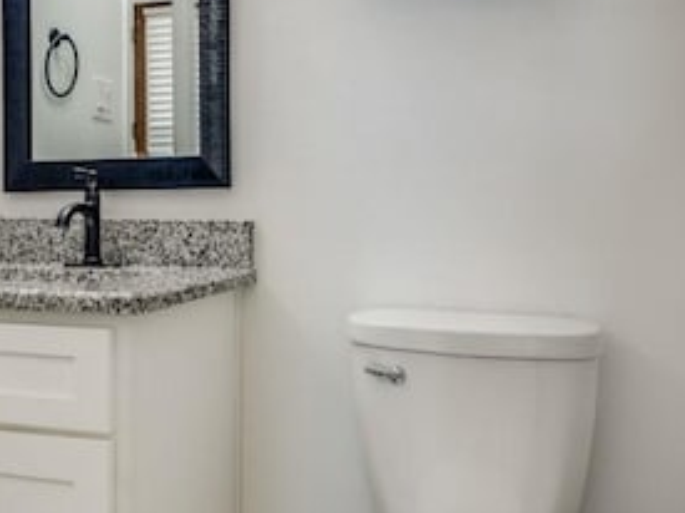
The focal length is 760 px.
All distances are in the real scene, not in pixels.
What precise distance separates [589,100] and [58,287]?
1013mm

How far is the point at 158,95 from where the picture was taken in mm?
1640

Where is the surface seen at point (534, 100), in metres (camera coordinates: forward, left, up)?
(1.48, -0.36, 0.30)

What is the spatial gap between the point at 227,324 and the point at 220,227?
211 millimetres

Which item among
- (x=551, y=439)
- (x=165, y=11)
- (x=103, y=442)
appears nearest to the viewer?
(x=103, y=442)

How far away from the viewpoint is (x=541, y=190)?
4.87 feet

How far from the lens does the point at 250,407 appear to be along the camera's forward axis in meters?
1.63

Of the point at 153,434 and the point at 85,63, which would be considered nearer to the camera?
the point at 153,434

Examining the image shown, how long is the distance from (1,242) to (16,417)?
691 mm

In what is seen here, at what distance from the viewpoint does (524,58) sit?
1.48 m

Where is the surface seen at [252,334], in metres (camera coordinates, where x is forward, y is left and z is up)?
(1.62, 0.20, -0.16)

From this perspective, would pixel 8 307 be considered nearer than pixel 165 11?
Yes

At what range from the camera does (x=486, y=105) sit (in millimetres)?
1497

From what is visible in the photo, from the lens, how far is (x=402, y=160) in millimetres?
1535

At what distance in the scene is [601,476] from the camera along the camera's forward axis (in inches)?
59.0

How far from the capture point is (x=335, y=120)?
1.56 metres

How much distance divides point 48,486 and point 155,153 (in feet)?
2.49

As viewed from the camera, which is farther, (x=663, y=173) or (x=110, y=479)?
(x=663, y=173)

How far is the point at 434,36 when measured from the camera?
1.51 metres

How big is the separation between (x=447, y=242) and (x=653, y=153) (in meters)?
0.40

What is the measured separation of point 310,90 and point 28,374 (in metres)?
0.79

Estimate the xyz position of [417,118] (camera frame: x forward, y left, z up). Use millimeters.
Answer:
(1525, -142, 278)

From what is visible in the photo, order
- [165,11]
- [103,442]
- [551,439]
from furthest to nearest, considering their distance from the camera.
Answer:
[165,11]
[551,439]
[103,442]
